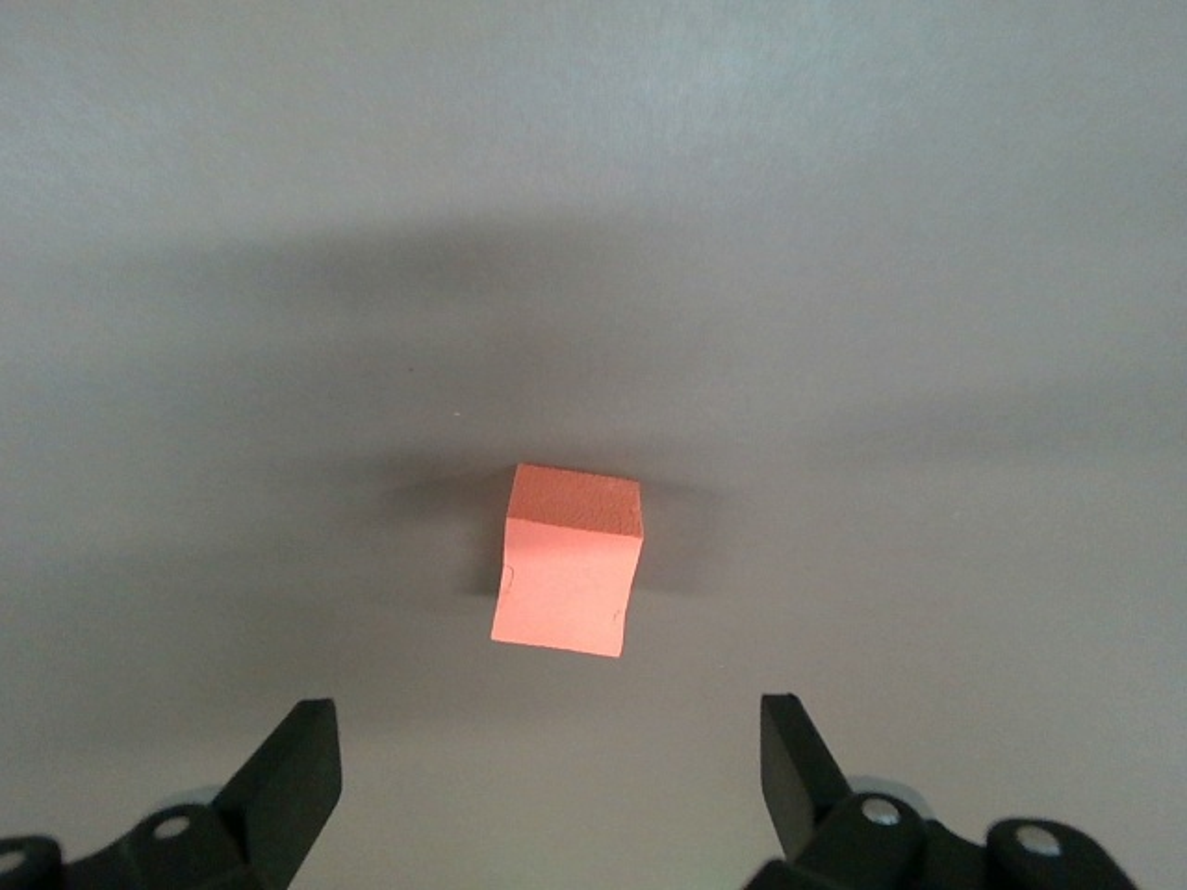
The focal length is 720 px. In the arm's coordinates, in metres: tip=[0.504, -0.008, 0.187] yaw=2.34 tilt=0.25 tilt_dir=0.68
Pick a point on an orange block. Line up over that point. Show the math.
Orange block: pixel (575, 523)
Where the gripper would land: (579, 427)
Offset right in the image ≈ 0.000 m
Offset up in the image ≈ -0.024 m
Image right, in the arm's axes = (cos(yaw), sin(yaw)) = (cos(2.34), sin(2.34)) = (-0.696, 0.718)
Image up, in the arm's axes = (-sin(yaw), cos(yaw)) = (-0.718, -0.696)
Move = offset right * image right + offset up * image up = 0.000 * (-0.696, 0.718) + (-0.024) * (-0.718, -0.696) = (0.017, 0.017) m
Goal = tip + move = (0.504, -0.008) + (0.017, 0.017) = (0.521, 0.009) m
Distance to move = sqrt(0.017^2 + 0.017^2) = 0.024 m
Lined up before moving (within 0.02 m)? 0.024 >= 0.02, so no
